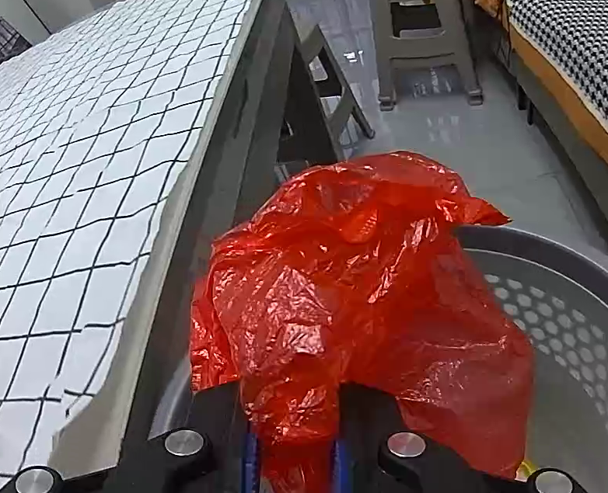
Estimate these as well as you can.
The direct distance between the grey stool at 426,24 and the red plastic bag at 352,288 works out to 1.62 meters.
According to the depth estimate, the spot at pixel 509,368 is 0.12 meters from the camera.
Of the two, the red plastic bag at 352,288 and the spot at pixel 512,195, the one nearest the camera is the red plastic bag at 352,288.
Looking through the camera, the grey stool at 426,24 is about 1.47 meters away.
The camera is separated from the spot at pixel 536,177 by 1.23 meters.
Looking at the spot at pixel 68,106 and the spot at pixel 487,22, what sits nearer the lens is the spot at pixel 68,106.
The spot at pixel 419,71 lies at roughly 1.77 meters from the camera.
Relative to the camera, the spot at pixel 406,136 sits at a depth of 1.52 meters.
